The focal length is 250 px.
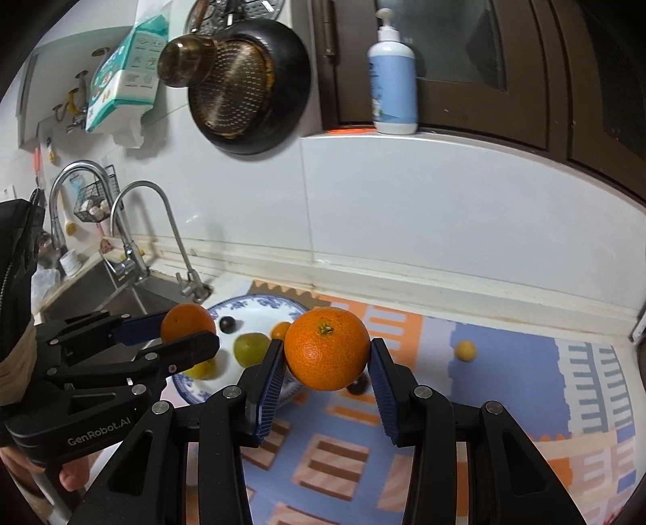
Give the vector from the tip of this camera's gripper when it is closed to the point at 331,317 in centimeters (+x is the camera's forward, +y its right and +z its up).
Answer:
(-1.7, 0.1, 1.8)

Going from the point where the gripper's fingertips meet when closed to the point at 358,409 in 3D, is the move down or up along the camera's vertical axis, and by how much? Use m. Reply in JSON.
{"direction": "down", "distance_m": 0.109}

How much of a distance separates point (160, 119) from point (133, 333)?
1.594 feet

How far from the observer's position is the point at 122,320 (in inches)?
4.95

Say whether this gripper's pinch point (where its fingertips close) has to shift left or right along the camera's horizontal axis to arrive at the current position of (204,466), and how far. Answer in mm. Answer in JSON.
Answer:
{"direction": "left", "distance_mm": 33}

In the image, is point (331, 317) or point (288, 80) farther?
point (288, 80)

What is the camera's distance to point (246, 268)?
0.478 m

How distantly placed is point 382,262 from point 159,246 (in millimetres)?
598

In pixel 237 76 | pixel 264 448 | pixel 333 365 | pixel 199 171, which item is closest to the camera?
pixel 333 365

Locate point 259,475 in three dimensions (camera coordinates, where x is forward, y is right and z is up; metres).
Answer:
(0.184, -0.068, -0.197)

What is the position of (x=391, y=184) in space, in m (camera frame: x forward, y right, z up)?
(0.305, 0.084, 0.123)

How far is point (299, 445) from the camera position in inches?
8.43

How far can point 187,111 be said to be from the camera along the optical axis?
330 millimetres

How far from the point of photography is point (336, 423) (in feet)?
0.770

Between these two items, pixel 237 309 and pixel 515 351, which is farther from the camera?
pixel 237 309

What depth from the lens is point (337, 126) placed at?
341mm

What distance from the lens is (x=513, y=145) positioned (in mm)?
250

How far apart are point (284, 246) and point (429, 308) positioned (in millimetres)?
265

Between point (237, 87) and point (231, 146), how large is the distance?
0.097m

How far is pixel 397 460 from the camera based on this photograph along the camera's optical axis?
0.191 m

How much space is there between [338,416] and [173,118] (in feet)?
1.876

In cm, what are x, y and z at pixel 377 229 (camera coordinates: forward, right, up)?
(35.1, 7.3, 7.0)

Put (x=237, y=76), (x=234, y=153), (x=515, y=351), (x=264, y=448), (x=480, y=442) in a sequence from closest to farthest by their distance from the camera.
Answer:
1. (x=480, y=442)
2. (x=264, y=448)
3. (x=237, y=76)
4. (x=515, y=351)
5. (x=234, y=153)

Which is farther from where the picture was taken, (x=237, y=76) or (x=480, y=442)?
(x=237, y=76)

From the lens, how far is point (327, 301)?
39.4 centimetres

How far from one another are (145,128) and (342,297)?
1.916 feet

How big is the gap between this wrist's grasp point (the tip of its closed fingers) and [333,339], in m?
0.028
